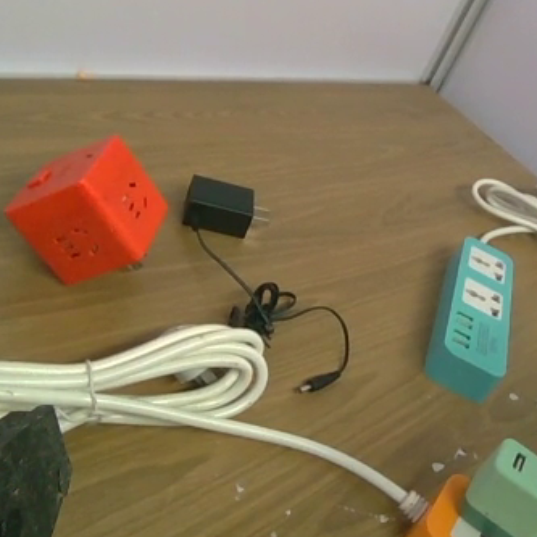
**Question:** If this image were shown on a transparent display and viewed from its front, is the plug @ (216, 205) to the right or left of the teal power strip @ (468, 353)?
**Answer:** left

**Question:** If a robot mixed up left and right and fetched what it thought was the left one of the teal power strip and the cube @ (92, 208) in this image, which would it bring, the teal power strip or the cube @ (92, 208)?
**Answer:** the teal power strip

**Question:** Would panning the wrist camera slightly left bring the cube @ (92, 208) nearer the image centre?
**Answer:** yes

